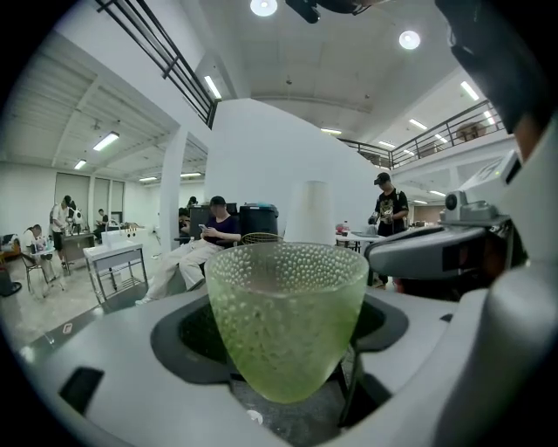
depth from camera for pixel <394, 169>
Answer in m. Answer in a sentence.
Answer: As far as I can tell, pixel <394, 169> is 3.77 metres from the camera.
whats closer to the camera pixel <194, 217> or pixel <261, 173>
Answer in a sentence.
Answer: Depth-wise, of pixel <194, 217> and pixel <261, 173>, the nearer is pixel <194, 217>.
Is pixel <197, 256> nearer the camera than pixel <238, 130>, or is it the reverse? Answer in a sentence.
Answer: Comparing how far pixel <197, 256> and pixel <238, 130> are from the camera, the nearer is pixel <197, 256>.
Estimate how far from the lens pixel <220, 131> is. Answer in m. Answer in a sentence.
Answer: The distance from the camera to pixel <220, 131> is 2.48 metres.
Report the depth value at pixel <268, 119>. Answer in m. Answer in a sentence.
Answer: The range from the camera to pixel <268, 119> is 2.46 metres.
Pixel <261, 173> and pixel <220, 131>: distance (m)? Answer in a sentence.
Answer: The 3D distance between pixel <261, 173> and pixel <220, 131> comes to 1.47 metres.
